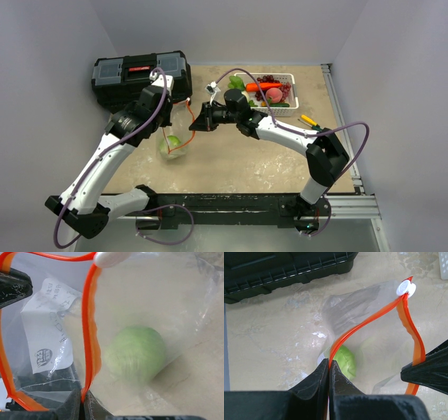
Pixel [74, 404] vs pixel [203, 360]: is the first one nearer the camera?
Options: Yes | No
Yes
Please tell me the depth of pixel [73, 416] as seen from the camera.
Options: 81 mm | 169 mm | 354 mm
81 mm
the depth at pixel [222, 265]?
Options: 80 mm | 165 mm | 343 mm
343 mm
